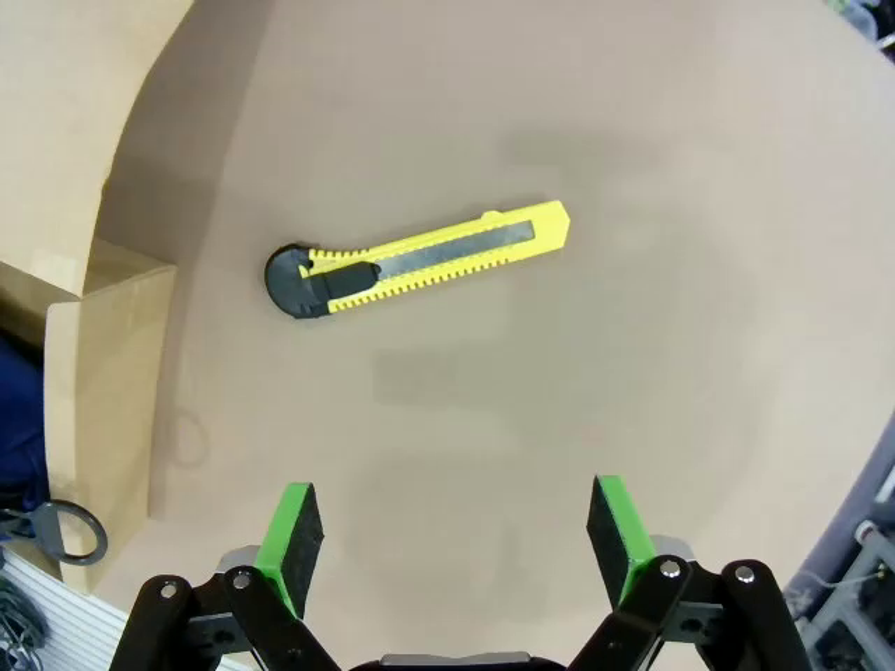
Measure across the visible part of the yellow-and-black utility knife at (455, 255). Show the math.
Real span ≈ 14.5 cm
Endpoints: (268, 287), (565, 237)
Span in the image = sqrt((565 - 268)^2 + (287 - 237)^2) = 301 px
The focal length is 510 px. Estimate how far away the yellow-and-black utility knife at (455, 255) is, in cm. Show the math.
Distance from the camera = focal length * real span / span in the image = 510 * 14.5 / 301 = 24.6 cm
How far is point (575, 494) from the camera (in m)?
0.280
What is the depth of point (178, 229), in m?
0.235
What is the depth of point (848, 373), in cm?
25.9
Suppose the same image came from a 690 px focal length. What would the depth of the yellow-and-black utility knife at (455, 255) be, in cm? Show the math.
Distance from the camera = focal length * real span / span in the image = 690 * 14.5 / 301 = 33.2 cm
